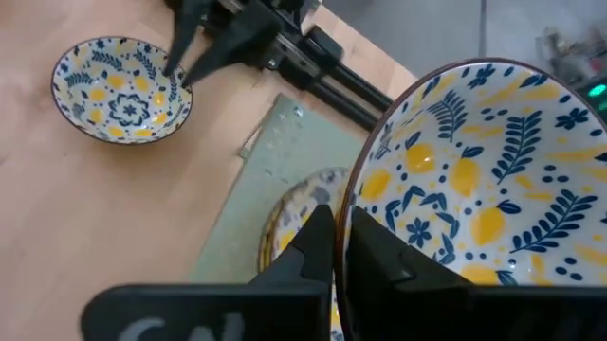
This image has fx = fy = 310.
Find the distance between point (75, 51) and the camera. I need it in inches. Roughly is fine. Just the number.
12

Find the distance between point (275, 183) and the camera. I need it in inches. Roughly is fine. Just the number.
10

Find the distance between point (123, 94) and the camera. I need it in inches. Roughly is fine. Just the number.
14

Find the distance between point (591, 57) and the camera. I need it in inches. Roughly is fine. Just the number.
134

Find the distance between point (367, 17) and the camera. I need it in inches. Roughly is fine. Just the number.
90

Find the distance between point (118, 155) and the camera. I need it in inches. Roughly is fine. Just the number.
13

